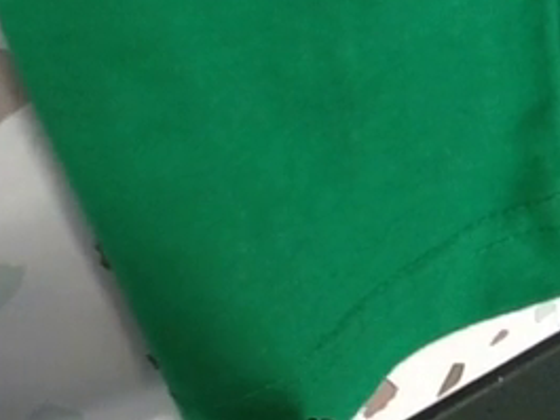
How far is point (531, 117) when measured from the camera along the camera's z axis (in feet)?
0.540

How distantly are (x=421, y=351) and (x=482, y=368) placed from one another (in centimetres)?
2.2

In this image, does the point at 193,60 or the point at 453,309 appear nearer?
the point at 193,60

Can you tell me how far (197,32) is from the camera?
0.128 m

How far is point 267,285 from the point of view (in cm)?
15.3

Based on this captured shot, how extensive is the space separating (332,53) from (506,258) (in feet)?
0.201

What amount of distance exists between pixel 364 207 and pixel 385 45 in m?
0.030

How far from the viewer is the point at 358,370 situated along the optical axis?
0.556ft

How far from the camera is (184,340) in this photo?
0.150 m

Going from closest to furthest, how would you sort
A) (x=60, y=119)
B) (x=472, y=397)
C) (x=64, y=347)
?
(x=60, y=119) < (x=64, y=347) < (x=472, y=397)

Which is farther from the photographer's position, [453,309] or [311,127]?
[453,309]

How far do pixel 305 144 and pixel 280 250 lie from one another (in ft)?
0.064

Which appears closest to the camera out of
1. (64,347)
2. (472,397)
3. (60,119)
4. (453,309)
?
(60,119)

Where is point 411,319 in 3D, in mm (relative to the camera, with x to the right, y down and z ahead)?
(26, 23, 171)

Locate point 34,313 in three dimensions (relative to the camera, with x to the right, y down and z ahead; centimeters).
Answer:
(-4.3, 1.8, 13.8)

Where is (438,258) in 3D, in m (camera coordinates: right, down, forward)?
(0.031, 0.010, 0.169)

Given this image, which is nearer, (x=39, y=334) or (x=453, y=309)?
(x=39, y=334)

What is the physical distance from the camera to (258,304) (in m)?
0.153

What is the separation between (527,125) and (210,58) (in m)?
0.068

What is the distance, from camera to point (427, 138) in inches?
6.21

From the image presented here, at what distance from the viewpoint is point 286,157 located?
14.4 centimetres

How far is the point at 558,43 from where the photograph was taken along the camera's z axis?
0.161 m

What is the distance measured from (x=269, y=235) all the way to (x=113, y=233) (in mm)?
29
